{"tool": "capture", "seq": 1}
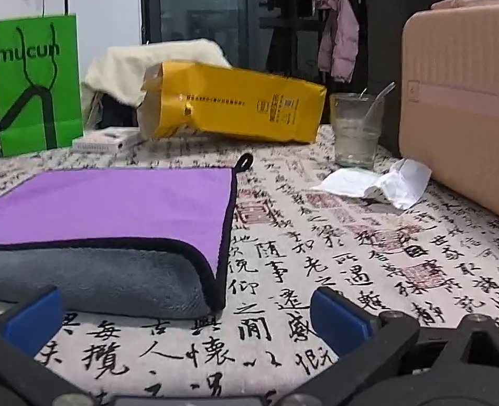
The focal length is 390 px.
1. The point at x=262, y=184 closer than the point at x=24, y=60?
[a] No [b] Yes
[b] Yes
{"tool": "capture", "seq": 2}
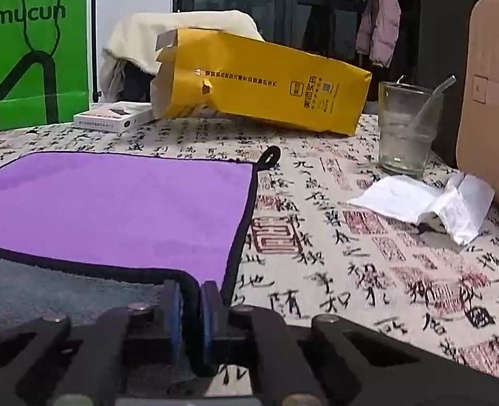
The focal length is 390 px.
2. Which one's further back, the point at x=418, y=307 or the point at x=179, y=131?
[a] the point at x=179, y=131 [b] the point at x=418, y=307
[a] the point at x=179, y=131
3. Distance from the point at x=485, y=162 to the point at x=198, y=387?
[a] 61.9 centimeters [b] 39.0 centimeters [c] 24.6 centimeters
[b] 39.0 centimeters
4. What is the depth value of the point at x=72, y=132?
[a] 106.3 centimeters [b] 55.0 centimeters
[b] 55.0 centimeters
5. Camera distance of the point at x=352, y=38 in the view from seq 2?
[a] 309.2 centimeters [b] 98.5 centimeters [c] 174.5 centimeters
[a] 309.2 centimeters
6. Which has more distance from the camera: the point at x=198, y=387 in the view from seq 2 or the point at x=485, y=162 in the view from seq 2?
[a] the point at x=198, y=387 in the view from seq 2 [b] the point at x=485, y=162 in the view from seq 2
[b] the point at x=485, y=162 in the view from seq 2
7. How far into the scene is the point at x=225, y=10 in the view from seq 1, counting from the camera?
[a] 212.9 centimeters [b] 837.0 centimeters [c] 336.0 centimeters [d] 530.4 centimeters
[a] 212.9 centimeters
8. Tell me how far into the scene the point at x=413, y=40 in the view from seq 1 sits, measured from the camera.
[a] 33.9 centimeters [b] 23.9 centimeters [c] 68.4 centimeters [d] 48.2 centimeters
[d] 48.2 centimeters
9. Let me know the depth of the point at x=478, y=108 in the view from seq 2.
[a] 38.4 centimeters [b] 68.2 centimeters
[a] 38.4 centimeters
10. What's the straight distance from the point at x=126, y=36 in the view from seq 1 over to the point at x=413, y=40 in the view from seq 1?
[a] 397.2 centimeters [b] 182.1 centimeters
[b] 182.1 centimeters
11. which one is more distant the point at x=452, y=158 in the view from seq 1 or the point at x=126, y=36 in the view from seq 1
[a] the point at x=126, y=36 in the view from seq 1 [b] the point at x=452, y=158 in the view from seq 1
[a] the point at x=126, y=36 in the view from seq 1
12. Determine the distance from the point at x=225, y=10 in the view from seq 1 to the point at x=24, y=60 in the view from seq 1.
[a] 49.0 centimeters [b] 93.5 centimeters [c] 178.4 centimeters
[c] 178.4 centimeters
